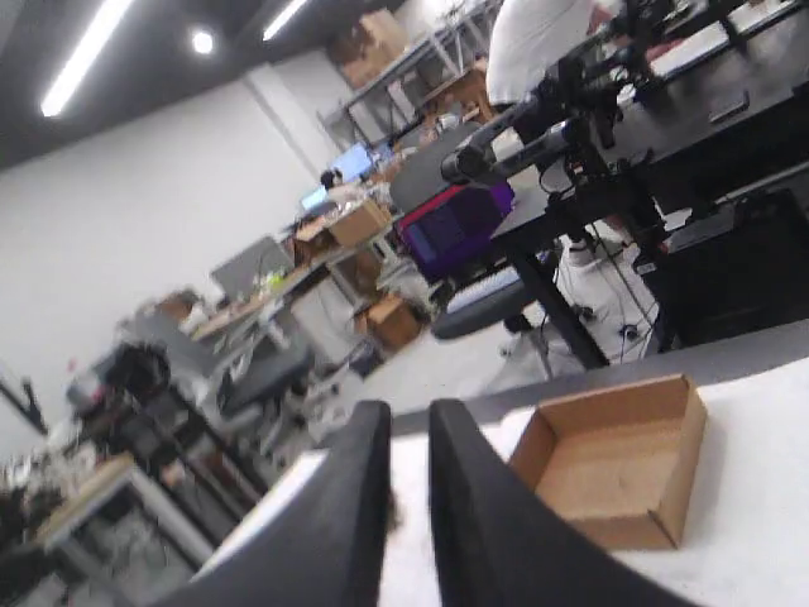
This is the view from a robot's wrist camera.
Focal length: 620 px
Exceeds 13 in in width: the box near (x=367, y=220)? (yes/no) No.
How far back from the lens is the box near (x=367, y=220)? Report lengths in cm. 380.3 cm.
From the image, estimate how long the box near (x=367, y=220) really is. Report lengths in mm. 344 mm.
